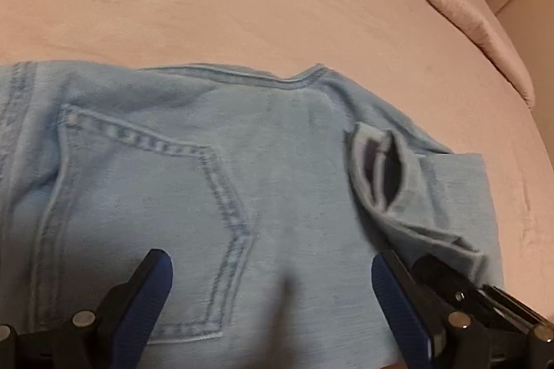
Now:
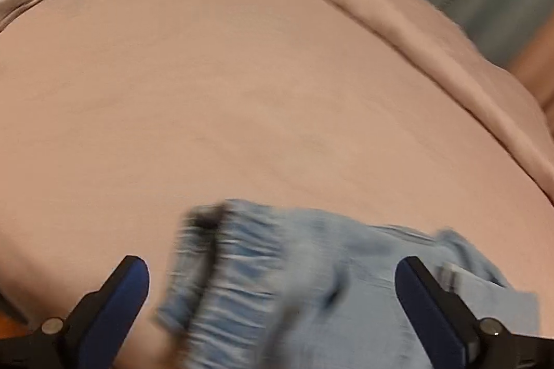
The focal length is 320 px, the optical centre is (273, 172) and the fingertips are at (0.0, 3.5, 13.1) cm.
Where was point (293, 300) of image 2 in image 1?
out of view
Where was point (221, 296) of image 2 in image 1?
out of view
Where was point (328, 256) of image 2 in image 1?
[17, 123]
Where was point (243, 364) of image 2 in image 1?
out of view
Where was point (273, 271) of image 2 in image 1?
out of view
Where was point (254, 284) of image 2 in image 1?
out of view
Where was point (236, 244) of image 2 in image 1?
out of view
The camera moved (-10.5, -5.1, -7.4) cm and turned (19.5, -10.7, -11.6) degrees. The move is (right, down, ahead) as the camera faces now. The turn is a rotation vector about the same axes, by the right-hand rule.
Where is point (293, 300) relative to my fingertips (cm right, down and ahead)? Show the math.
Match in image 1: out of view, so can't triangulate
Estimated depth ≈ 16.2 cm
Right of the camera ≈ 1.1 cm
Down from the camera ≈ 6.9 cm
Offset = (right, down, depth) - fingertips = (1.1, 6.9, 16.2) - (0.0, 3.5, 13.1) = (1.1, 3.4, 3.1) cm
Would the fingertips close on that exact spot? no
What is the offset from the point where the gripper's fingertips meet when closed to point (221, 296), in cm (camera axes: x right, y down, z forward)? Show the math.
Match in image 1: out of view, so can't triangulate
Estimated depth ≈ 14.8 cm
Right of the camera ≈ -2.6 cm
Down from the camera ≈ 6.1 cm
Offset = (right, down, depth) - fingertips = (-2.6, 6.1, 14.8) - (0.0, 3.5, 13.1) = (-2.6, 2.6, 1.7) cm
Would the fingertips close on that exact spot? no
